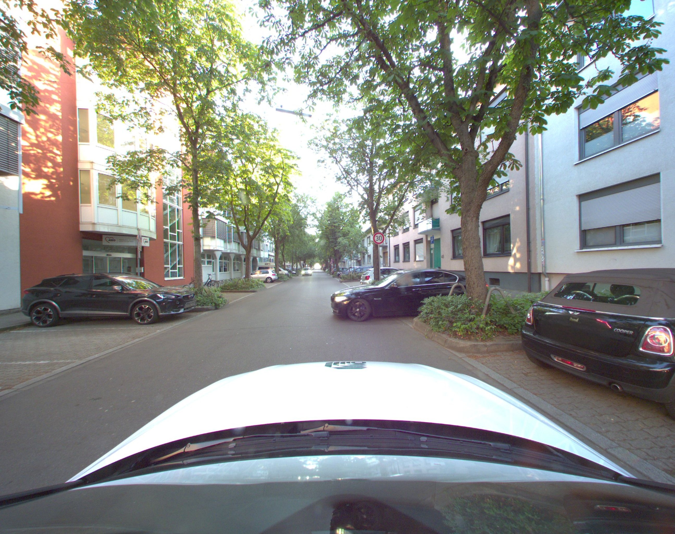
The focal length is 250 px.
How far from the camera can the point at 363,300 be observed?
23.7 feet

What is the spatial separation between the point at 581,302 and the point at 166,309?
964 centimetres

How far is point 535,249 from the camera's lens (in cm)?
1047

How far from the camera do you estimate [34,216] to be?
9923 mm

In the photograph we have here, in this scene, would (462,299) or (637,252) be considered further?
(637,252)

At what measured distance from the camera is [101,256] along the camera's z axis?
1350 centimetres

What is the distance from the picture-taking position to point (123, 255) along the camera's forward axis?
1502 centimetres

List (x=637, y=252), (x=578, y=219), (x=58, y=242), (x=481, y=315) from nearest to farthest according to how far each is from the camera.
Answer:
1. (x=481, y=315)
2. (x=637, y=252)
3. (x=578, y=219)
4. (x=58, y=242)

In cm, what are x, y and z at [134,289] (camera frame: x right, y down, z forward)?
(-634, 73, 771)

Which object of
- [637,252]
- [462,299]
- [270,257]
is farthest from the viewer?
[270,257]

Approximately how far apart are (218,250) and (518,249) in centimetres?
2500

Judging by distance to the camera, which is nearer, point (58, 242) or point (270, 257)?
point (58, 242)

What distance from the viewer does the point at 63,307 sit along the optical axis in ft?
24.1

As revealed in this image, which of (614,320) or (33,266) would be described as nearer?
(614,320)

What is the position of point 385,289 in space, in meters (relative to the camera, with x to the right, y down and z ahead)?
(1.26, 0.67, 7.31)

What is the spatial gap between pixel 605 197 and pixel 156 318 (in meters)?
14.5

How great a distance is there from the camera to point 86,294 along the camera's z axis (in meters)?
7.45

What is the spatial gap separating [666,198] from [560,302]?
22.2 ft

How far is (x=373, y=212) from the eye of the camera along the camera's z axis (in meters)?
13.4

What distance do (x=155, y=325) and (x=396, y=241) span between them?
2472cm

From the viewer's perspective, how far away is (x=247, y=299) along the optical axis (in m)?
13.4

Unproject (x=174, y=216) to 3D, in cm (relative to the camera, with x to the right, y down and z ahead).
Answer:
(-1356, -389, 2043)

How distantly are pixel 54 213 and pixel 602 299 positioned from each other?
1716 centimetres
